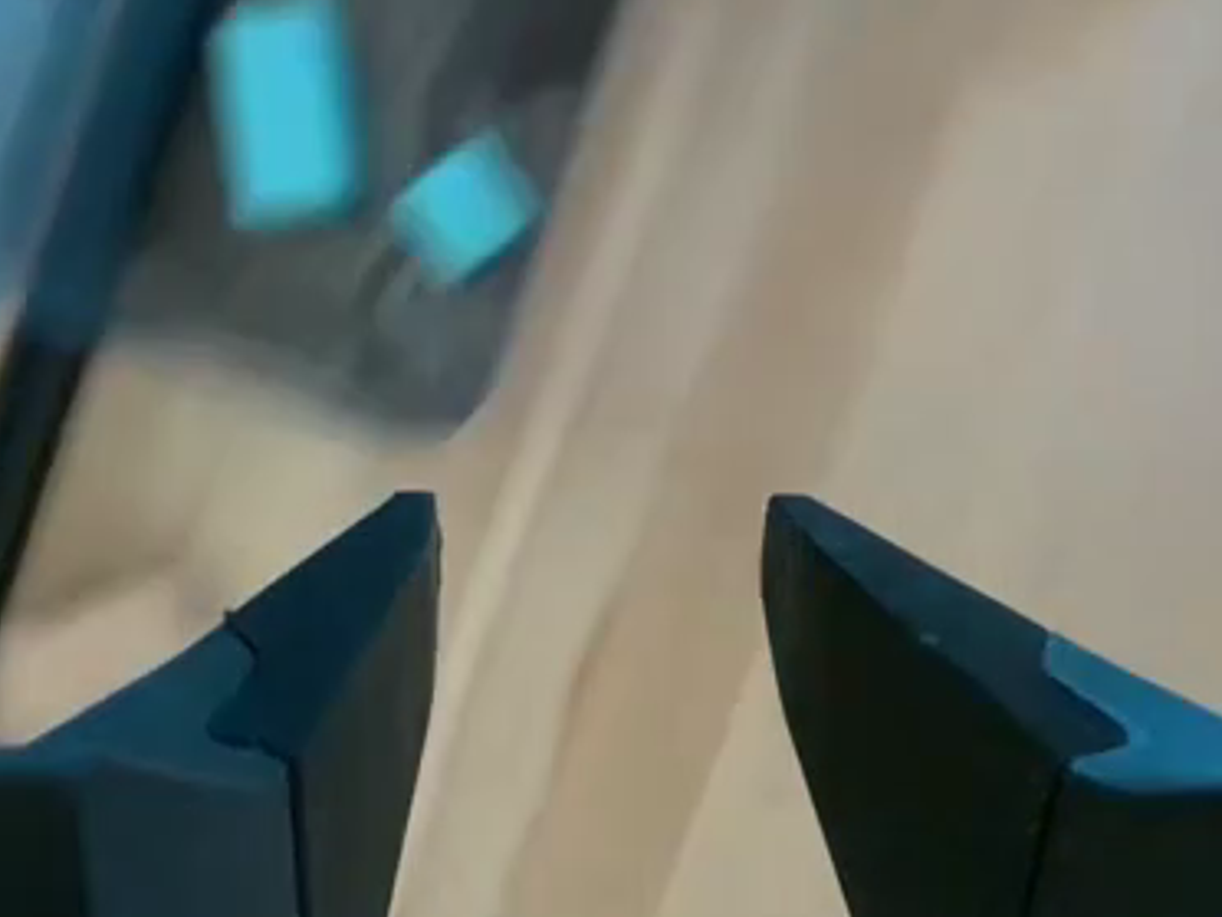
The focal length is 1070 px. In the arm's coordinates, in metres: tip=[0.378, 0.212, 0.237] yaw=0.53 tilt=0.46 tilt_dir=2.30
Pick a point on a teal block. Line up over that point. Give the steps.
Teal block: pixel (468, 211)
Where the gripper would land: (616, 489)
Gap right in the picture ≈ -0.043 m
Gap up in the picture ≈ 0.084 m
Picture right, in the arm's axes = (cos(yaw), sin(yaw)) = (cos(0.53), sin(0.53)) = (0.863, 0.506)
Picture up, in the arm's axes = (-sin(yaw), cos(yaw)) = (-0.506, 0.863)
Move = gap right × picture right + gap up × picture up = -0.043 × (0.863, 0.506) + 0.084 × (-0.506, 0.863) = (-0.080, 0.051) m
New position = tip + move = (0.378, 0.212) + (-0.080, 0.051) = (0.298, 0.263) m
Distance to move = √((-0.080)² + 0.051²) = 0.095 m
Lined up already (within 0.02 m)? 0.095 ≥ 0.02, so no
